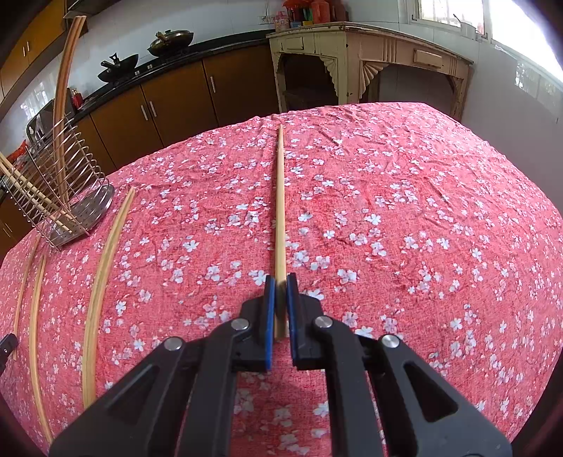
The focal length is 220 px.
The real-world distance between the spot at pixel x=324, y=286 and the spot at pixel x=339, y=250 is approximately 0.027 m.
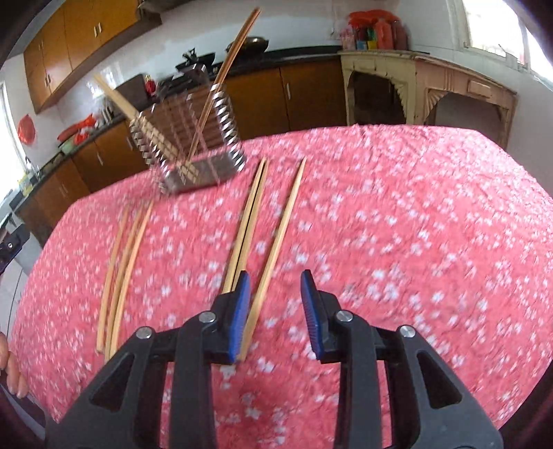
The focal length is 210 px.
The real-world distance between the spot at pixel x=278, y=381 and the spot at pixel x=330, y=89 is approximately 1.401 m.
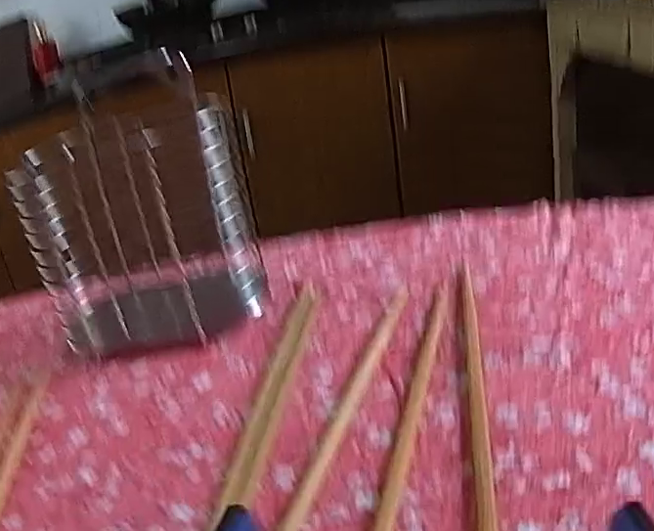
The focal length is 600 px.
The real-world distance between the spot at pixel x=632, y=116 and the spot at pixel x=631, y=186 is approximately 0.440 m.
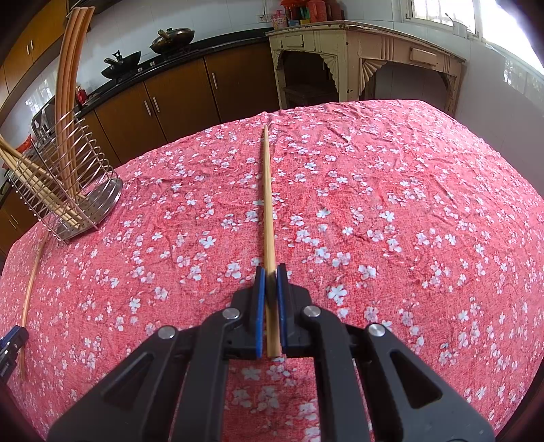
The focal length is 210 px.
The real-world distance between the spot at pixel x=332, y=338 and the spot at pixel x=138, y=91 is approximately 1.311 m.
